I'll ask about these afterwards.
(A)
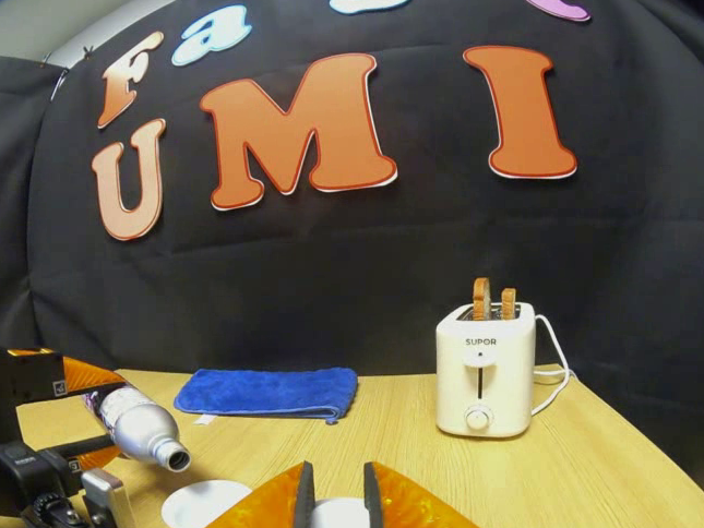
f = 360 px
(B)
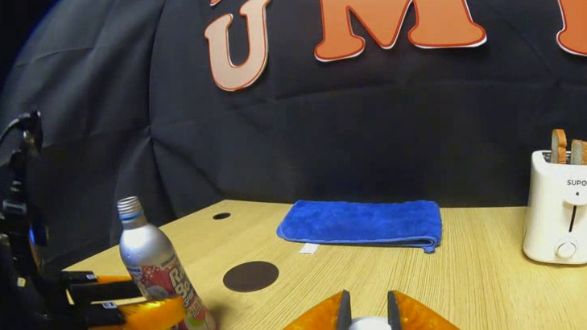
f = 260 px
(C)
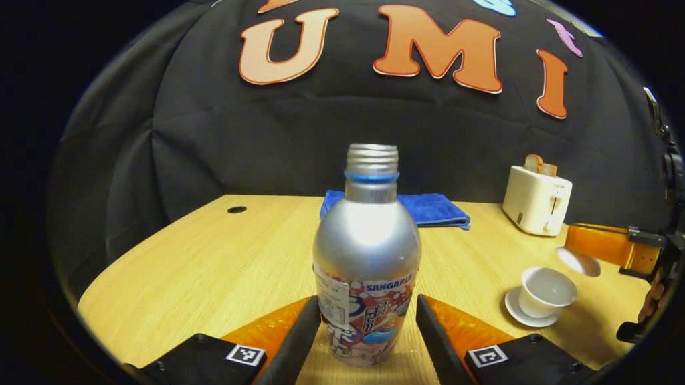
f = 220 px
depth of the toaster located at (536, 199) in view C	32 cm
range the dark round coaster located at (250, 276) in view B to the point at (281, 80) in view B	48 cm
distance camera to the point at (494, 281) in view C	20 cm
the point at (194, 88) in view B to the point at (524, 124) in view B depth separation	49 cm
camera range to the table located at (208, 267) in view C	24 cm
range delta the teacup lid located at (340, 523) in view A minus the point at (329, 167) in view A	-47 cm
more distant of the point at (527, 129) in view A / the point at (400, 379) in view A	the point at (400, 379) in view A
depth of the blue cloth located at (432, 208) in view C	43 cm
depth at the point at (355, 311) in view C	9 cm
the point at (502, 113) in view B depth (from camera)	34 cm
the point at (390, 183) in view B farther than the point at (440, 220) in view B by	11 cm
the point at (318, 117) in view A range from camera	55 cm
